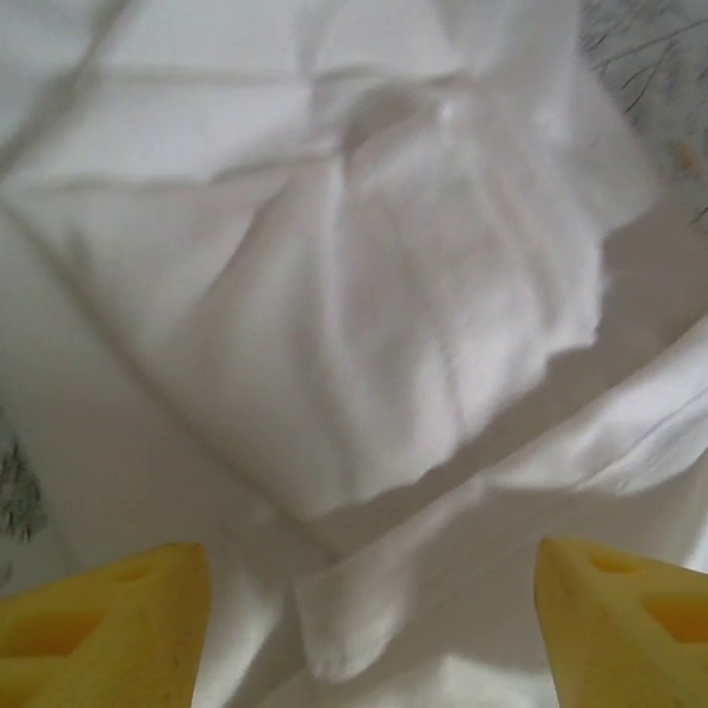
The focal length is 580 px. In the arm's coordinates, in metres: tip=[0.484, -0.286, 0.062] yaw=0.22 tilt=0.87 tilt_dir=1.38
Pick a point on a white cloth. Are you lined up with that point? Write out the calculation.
White cloth: pixel (325, 291)
Where the gripper would land if lowered straight down: (296, 561)
Offset right in the picture ≈ 0.004 m
Offset up in the picture ≈ 0.065 m
Picture right, in the arm's axes = (cos(yaw), sin(yaw)) = (cos(0.22), sin(0.22)) = (0.976, 0.218)
Picture up, in the arm's axes = (-sin(yaw), cos(yaw)) = (-0.218, 0.976)
Move = offset right × picture right + offset up × picture up = 0.004 × (0.976, 0.218) + 0.065 × (-0.218, 0.976) = (-0.010, 0.064) m
Target = tip + move = (0.484, -0.286) + (-0.010, 0.064) = (0.474, -0.222) m
Length of the move = √((-0.010)² + 0.064²) = 0.065 m
Lined up (within 0.02 m)? 0.065 ≥ 0.02, so no
